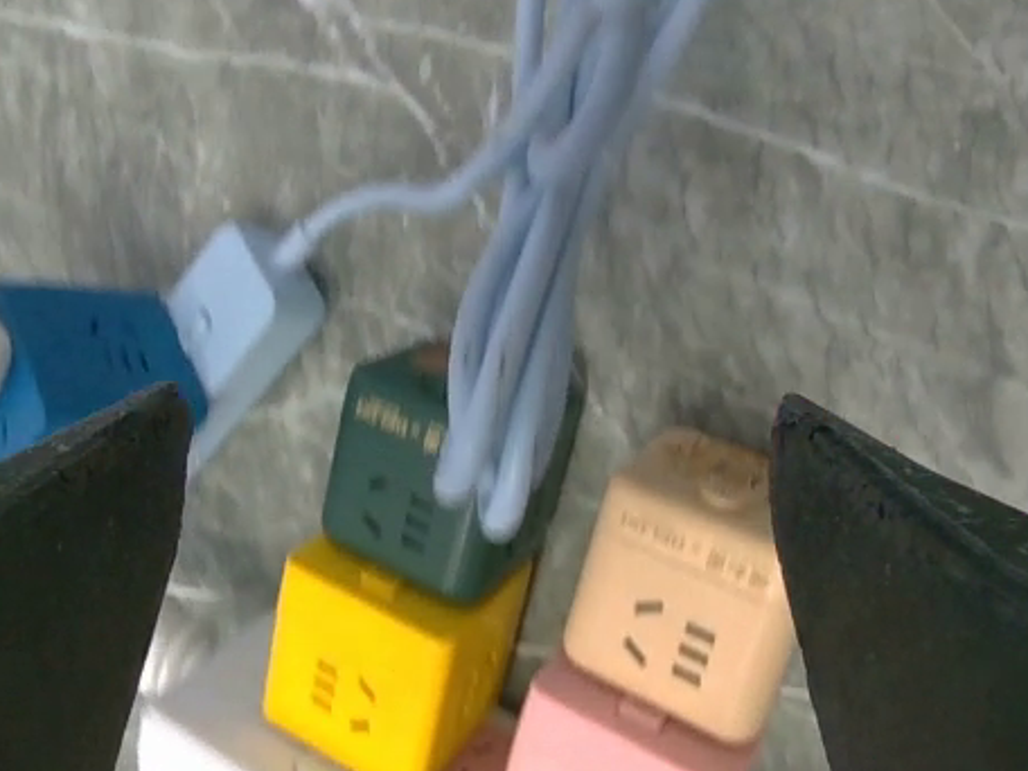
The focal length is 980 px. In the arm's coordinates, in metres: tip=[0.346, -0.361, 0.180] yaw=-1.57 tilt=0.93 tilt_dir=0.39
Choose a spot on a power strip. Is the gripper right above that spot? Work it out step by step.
Power strip: pixel (224, 765)
Where the gripper would land: (738, 331)
Gap right in the picture: about -0.130 m
Gap up in the picture: about -0.130 m
Picture right, in the arm's axes = (cos(yaw), sin(yaw)) = (cos(-1.57), sin(-1.57)) = (0.001, -1.000)
Picture up, in the arm's axes = (-sin(yaw), cos(yaw)) = (1.000, 0.001)
Move = gap right * picture right + gap up * picture up = -0.130 * (0.001, -1.000) + (-0.130) * (1.000, 0.001) = (-0.130, 0.130) m
Goal = tip + move = (0.346, -0.361) + (-0.130, 0.130) = (0.216, -0.231) m
Length of the move = sqrt((-0.130)^2 + 0.130^2) = 0.184 m
Lined up (within 0.02 m)? 0.184 >= 0.02, so no
